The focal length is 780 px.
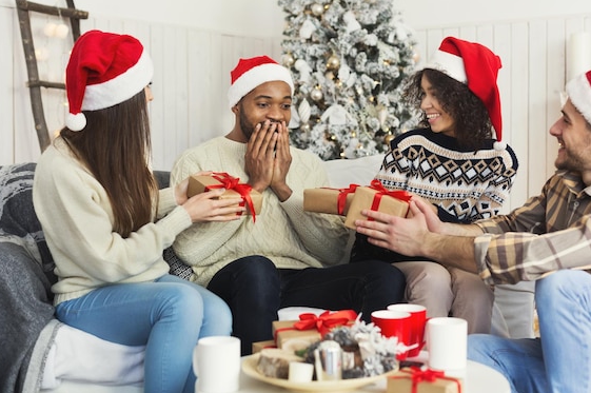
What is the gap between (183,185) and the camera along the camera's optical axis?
240 cm

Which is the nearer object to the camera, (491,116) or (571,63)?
(491,116)

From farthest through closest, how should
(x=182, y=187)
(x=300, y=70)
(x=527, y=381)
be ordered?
(x=300, y=70) > (x=182, y=187) > (x=527, y=381)

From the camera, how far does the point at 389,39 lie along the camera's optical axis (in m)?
3.95

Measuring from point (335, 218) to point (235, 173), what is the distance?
0.36 m

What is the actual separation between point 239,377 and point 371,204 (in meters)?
0.86

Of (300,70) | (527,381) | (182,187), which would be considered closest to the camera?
(527,381)

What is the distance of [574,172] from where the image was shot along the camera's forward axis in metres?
2.05

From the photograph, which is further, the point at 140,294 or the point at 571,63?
the point at 571,63

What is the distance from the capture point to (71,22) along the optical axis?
390 cm

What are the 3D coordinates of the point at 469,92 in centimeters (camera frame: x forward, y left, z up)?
(263, -58, 35)

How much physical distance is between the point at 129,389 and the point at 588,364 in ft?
3.78

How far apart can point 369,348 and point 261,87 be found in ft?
4.72

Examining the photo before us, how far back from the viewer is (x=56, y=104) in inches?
153

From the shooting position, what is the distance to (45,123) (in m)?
3.70

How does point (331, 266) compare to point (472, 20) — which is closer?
point (331, 266)

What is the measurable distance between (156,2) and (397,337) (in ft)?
10.6

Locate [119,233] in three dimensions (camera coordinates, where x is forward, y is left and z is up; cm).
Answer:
(210, 47, -10)

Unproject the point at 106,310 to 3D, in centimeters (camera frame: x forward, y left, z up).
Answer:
(200, 48, -29)

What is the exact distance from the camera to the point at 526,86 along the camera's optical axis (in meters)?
4.32

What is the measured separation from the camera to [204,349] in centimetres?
142

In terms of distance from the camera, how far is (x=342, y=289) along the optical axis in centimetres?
231

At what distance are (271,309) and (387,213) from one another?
16.6 inches
